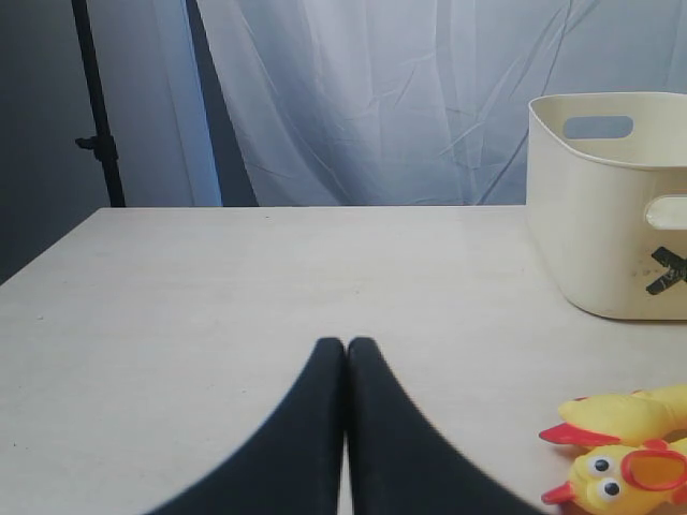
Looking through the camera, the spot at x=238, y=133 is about 95.2cm away.
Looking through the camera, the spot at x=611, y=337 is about 43.6cm away.
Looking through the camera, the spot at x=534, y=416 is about 36.6cm away.
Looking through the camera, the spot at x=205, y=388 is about 40.7cm away.
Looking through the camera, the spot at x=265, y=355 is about 43.9cm away.
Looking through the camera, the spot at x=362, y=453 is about 7.6cm away.
